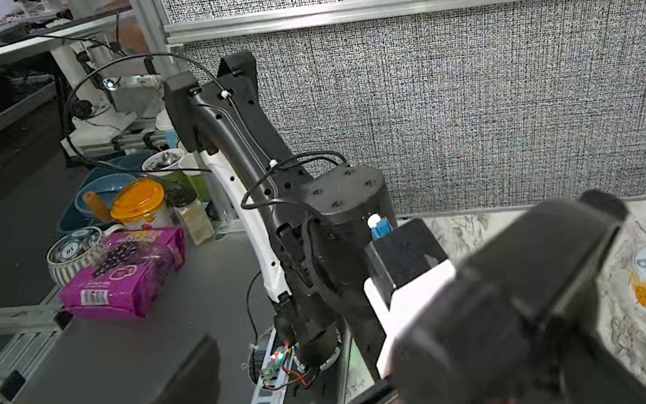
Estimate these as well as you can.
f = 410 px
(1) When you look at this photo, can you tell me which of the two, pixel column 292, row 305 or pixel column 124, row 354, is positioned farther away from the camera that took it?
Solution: Pixel column 124, row 354
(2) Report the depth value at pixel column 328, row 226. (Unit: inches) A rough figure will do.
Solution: 11 inches
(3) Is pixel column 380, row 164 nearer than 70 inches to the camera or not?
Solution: Yes
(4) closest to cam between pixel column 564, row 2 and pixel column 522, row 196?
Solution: Pixel column 564, row 2
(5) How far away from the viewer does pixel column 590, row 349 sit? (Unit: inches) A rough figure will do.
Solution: 3 inches
